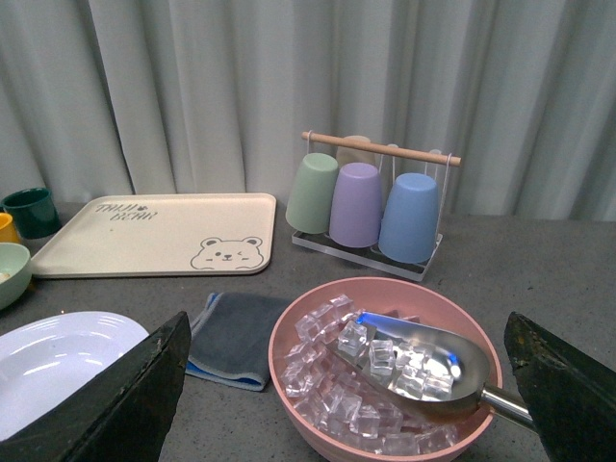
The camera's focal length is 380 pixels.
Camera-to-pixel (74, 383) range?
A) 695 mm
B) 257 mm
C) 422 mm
C) 422 mm
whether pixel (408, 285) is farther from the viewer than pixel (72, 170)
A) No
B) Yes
A) No
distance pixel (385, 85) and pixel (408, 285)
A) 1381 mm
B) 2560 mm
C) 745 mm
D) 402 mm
D) 402 mm
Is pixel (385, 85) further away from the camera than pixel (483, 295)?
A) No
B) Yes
B) Yes
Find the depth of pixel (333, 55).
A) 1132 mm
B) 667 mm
B) 667 mm
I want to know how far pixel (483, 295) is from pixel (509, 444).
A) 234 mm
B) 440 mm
A) 234 mm
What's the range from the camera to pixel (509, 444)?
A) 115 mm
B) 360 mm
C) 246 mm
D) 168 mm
B) 360 mm
